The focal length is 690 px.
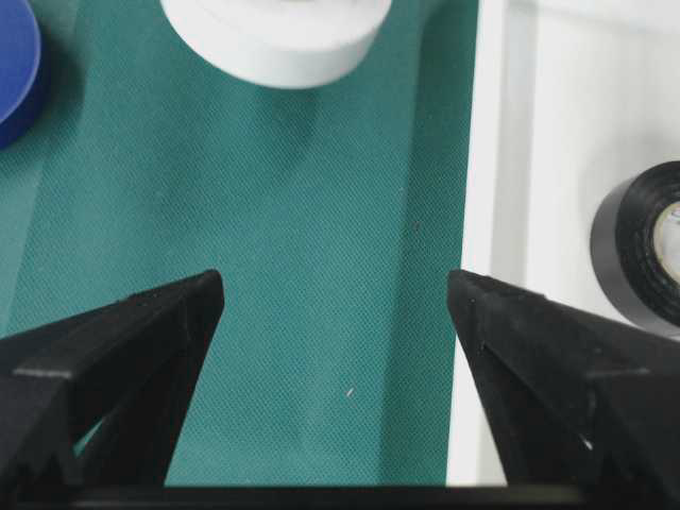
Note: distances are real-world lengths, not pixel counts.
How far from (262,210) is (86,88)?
82 mm

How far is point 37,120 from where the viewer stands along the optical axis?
26.1cm

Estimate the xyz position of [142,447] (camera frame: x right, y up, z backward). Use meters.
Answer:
(-0.034, -0.032, -0.120)

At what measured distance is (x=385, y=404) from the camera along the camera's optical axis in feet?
0.864

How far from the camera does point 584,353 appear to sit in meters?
0.095

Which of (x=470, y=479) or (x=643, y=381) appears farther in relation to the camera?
(x=470, y=479)

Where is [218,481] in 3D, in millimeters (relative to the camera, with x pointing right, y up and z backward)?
(-42, -78, -247)

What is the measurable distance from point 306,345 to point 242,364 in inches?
0.98

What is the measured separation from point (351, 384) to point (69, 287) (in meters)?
0.110

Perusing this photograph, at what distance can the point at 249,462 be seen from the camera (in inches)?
9.86

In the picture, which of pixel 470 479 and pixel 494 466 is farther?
pixel 494 466

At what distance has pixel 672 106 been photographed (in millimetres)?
312

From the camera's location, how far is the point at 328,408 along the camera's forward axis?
0.850 feet

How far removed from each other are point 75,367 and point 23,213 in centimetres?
18.3

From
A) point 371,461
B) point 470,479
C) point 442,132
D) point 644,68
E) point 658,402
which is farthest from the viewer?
point 644,68

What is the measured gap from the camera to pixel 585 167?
297 millimetres

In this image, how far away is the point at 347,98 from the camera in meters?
0.285

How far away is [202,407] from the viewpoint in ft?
0.824

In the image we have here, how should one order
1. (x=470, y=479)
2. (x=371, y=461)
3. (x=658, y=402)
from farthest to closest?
(x=371, y=461) → (x=470, y=479) → (x=658, y=402)

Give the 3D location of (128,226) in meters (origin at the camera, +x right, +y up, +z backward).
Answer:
(-0.078, 0.014, -0.259)

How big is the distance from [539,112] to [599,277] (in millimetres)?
76

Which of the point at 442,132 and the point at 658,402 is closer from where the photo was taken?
the point at 658,402

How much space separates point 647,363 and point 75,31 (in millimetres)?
252
